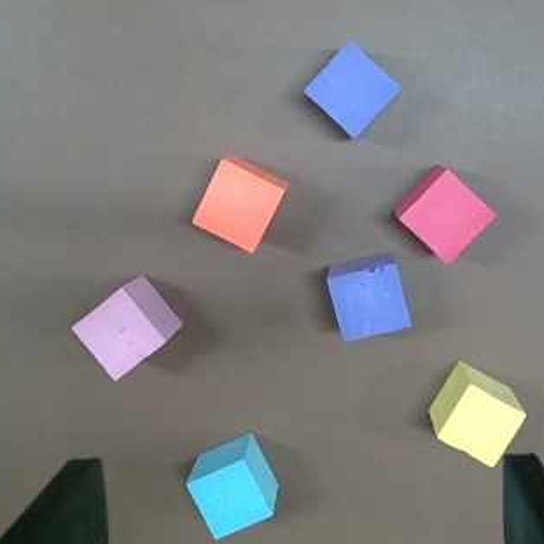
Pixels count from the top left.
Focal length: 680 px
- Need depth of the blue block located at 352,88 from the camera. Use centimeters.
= 56.5
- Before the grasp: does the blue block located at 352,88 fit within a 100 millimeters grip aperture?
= yep
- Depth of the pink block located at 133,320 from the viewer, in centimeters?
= 58.6
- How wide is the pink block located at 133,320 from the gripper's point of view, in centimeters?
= 7.5
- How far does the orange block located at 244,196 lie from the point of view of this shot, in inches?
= 22.6
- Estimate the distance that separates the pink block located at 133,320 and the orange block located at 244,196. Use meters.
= 0.145
